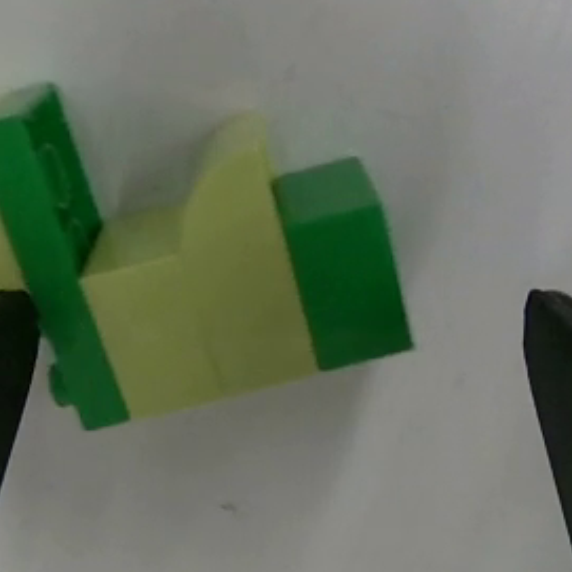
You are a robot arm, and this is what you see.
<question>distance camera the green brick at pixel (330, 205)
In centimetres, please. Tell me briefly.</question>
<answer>15.5 centimeters from the camera.</answer>
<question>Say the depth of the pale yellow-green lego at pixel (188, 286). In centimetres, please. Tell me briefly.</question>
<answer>Depth: 15.3 centimeters.</answer>
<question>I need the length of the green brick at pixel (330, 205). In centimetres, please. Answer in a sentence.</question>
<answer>It's 4.2 centimeters long.</answer>
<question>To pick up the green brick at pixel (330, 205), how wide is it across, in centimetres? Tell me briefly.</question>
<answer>Around 1.8 centimeters across.</answer>
